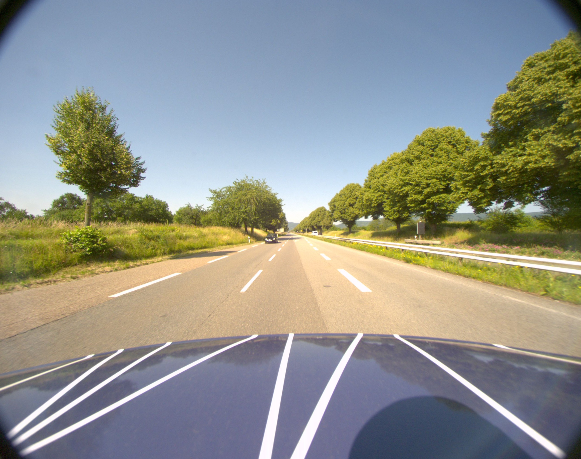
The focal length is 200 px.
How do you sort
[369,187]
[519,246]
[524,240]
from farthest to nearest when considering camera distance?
[369,187] → [524,240] → [519,246]

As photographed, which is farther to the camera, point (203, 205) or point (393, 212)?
point (203, 205)

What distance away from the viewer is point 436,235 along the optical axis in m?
30.3

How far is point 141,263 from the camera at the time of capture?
452 inches

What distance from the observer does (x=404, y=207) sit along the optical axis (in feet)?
105

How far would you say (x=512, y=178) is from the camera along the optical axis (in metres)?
14.7

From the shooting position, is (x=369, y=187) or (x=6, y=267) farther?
(x=369, y=187)

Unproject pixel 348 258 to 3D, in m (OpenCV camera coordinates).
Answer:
(3.34, 1.55, 12.06)

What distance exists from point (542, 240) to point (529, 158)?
9.32m

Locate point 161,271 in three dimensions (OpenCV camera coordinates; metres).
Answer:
(-6.12, 1.86, 9.63)

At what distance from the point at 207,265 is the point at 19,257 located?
7.10 meters

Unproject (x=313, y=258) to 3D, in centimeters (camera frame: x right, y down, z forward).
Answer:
(129, 160, 1226)

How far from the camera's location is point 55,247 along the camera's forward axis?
374 inches

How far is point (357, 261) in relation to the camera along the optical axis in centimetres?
1079

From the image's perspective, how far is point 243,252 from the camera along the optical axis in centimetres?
1739

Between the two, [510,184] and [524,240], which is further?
[524,240]

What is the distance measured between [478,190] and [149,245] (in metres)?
27.1

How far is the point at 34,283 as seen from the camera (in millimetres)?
7319

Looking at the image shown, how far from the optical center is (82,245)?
32.9 feet

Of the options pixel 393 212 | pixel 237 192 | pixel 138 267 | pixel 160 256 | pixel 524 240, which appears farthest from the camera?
pixel 237 192

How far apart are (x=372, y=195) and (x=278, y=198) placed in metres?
21.1

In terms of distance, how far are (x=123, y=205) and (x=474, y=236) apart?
231 feet

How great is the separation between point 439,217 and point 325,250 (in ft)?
73.7
